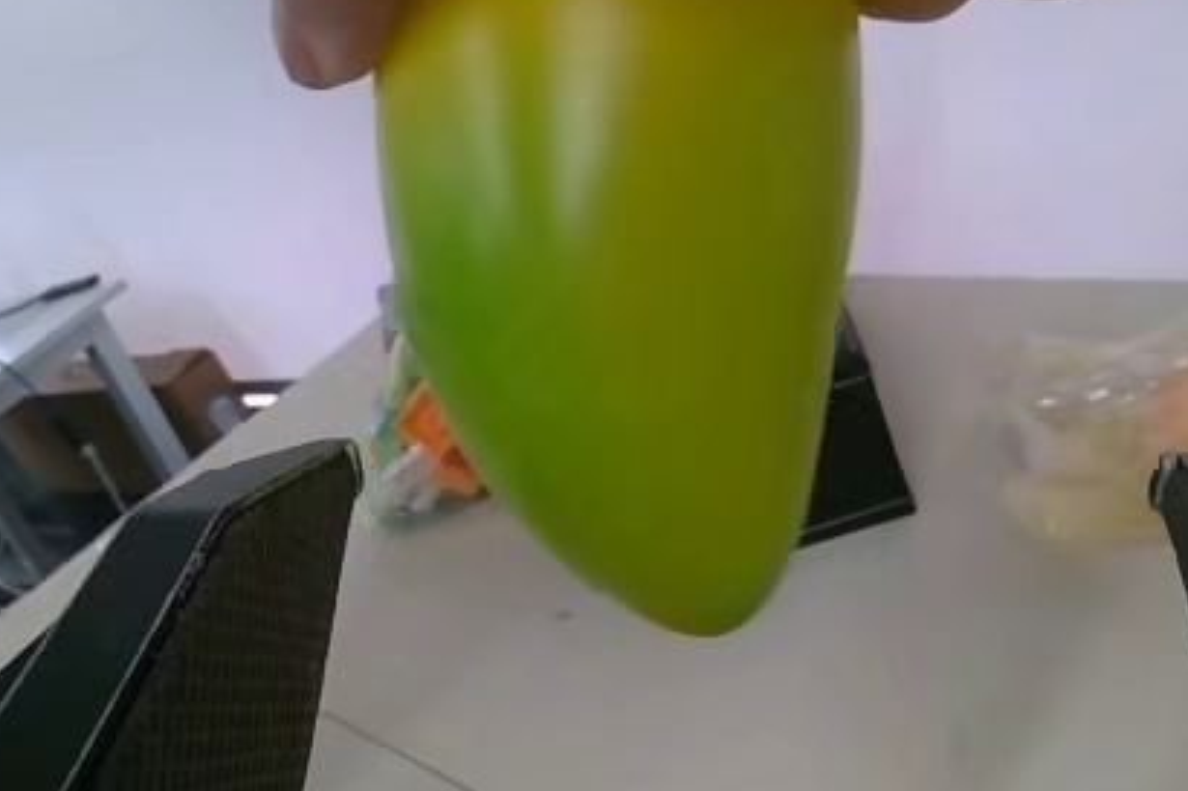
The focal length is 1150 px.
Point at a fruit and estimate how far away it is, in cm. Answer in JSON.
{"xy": [633, 221], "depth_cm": 10.5}
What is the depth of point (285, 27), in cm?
12.1
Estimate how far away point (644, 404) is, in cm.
10.8
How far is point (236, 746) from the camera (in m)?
0.074
